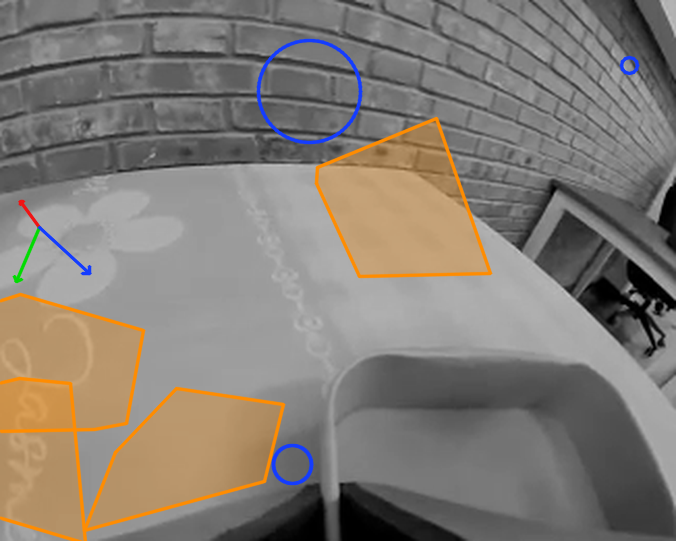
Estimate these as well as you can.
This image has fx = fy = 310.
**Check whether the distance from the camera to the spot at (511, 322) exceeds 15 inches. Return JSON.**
{"result": false}

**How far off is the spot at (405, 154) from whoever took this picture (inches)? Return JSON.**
{"result_in": 28.0}

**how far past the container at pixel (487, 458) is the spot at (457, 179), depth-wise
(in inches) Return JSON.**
{"result_in": 27.5}

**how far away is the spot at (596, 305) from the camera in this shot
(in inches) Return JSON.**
{"result_in": 80.7}

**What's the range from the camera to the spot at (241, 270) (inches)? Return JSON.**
{"result_in": 8.8}

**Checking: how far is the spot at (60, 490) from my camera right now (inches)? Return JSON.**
{"result_in": 3.2}

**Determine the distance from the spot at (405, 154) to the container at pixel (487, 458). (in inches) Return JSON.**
{"result_in": 27.0}

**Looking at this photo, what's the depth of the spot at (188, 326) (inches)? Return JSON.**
{"result_in": 6.7}

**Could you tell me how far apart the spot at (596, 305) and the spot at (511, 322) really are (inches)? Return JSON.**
{"result_in": 102.0}

